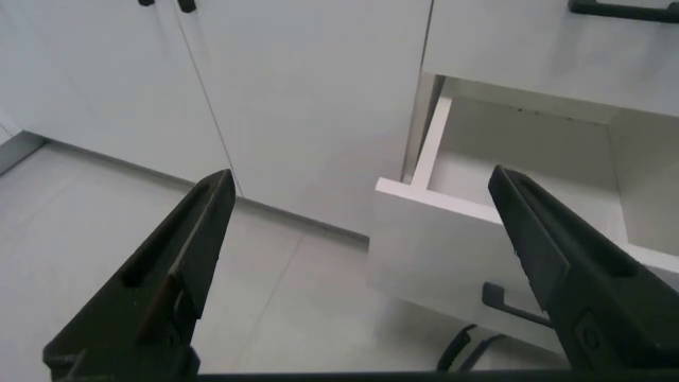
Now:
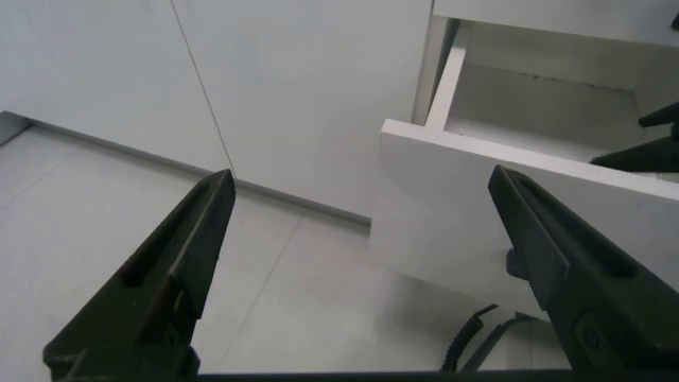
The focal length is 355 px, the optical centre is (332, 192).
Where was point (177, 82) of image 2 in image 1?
[191, 114]
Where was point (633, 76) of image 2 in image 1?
[608, 112]
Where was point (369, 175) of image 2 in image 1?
[367, 200]
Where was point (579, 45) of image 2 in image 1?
hidden
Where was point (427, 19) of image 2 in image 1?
[417, 73]
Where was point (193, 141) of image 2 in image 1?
[204, 164]
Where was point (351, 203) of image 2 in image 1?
[351, 223]
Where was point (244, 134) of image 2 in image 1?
[252, 160]
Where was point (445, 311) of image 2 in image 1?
[437, 323]
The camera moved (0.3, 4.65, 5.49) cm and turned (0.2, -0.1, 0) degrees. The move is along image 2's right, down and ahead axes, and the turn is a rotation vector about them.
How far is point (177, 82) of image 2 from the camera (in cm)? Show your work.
Match in image 1: (191, 114)
Lens distortion: small
Corrected for the turn = (191, 114) rotated by (-0.2, 0.1, 0) degrees = (192, 115)
Disparity in y = 115 − 82 = 33 px
Pixels from centre = 115 − 192 = -77 px
Depth = (focal length × move down − pixels from centre × move ahead) / disparity = (355 × 4.65 − (-77) × 5.49) / 33 = (1650.75 − (-422.73)) / 33 = 2073.48 / 33 = 62.8 cm
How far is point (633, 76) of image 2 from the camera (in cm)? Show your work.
Match in image 1: (608, 112)
Lens distortion: too large to triangulate
Depth by eye ≈ 56.0 cm
